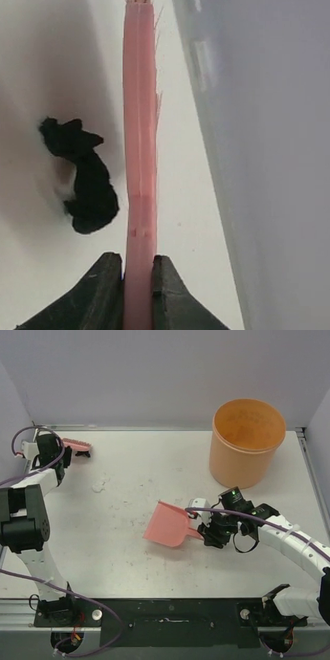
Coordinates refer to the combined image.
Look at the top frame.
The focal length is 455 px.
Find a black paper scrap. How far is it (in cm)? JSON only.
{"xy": [84, 178], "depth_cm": 25.6}
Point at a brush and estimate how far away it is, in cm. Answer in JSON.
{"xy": [138, 143], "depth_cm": 14.6}
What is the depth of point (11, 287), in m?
0.241
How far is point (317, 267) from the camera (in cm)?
42.4
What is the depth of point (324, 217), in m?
0.385
